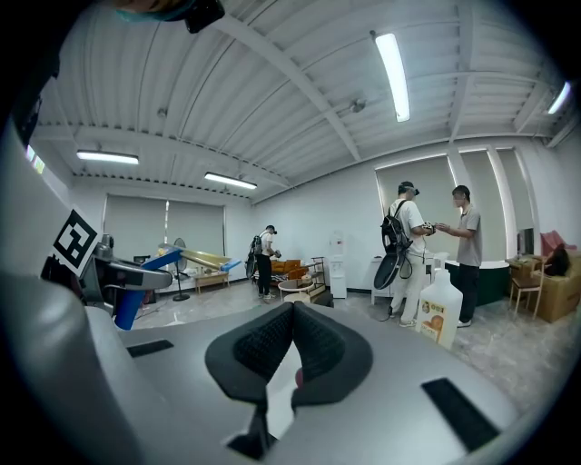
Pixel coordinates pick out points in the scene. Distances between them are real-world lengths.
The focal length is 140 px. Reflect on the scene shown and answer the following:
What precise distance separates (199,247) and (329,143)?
13.878 feet

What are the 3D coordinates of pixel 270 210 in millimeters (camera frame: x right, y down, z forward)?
(-788, -746, 4282)

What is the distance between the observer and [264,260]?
274.8 cm

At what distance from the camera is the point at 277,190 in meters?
3.954

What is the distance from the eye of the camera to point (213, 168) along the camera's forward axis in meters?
2.684

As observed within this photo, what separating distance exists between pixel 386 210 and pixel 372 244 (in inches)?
29.97

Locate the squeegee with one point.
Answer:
(197, 259)

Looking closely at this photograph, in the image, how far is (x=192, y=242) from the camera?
3.429 metres

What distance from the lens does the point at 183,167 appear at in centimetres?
238.3

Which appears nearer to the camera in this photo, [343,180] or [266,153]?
[266,153]

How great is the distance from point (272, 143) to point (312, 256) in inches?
102.71

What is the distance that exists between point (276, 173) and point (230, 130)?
1.642 m

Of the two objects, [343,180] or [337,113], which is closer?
[337,113]

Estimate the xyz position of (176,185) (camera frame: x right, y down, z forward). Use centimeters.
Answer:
(-330.1, -134.1, 302.3)

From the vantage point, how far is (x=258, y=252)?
274.7cm

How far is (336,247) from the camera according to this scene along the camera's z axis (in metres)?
2.660

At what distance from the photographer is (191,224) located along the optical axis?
3.424m
